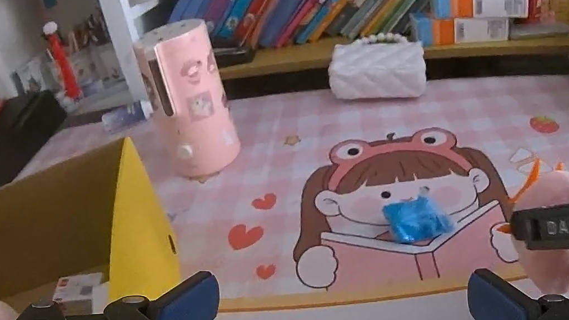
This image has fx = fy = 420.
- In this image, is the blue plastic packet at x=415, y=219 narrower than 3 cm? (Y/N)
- N
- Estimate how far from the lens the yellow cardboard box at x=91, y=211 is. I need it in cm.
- The camera is 31.2 cm from the yellow cardboard box at x=91, y=211.
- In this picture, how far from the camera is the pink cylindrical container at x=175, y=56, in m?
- Its depth is about 0.363 m.
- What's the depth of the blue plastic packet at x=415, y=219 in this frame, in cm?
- Close to 32.8 cm.
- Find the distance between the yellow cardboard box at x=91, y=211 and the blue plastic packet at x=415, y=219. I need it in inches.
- Roughly 10.9 in in a straight line.
